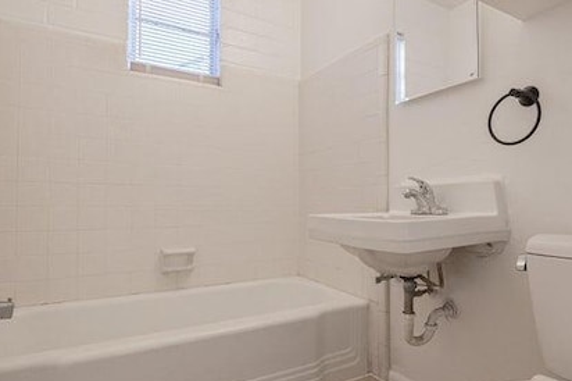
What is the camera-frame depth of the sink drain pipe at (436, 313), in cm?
145.5
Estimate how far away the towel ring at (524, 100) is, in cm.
121.8
